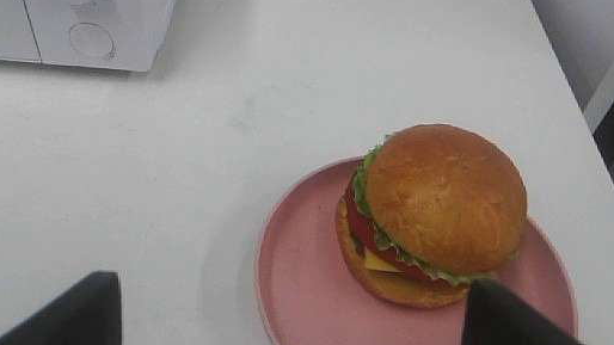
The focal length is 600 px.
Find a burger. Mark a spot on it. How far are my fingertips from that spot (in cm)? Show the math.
Where the fingertips would meet: pixel (301, 317), depth ≈ 12.0 cm
Burger: pixel (434, 204), depth ≈ 32.7 cm
Ahead = object depth − fingertip depth = 32.7 − 12.0 = 20.7 cm
Right of the fingertips ≈ 7.3 cm
Down from the fingertips ≈ -0.8 cm
Straight-line distance = √(ahead² + right² + down²) = √(20.7² + 7.3² + (-0.8)²) = 22.0 cm
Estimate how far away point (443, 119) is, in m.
0.509
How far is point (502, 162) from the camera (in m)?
0.343
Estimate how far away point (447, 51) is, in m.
0.574
